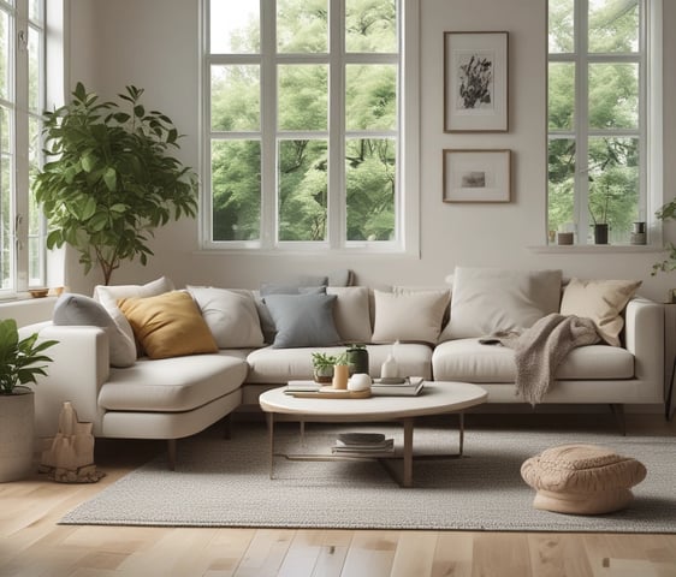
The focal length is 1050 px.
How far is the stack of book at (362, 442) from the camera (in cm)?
480.5
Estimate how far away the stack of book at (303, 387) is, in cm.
486.3
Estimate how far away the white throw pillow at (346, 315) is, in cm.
650.4
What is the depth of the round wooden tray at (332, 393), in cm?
468.8
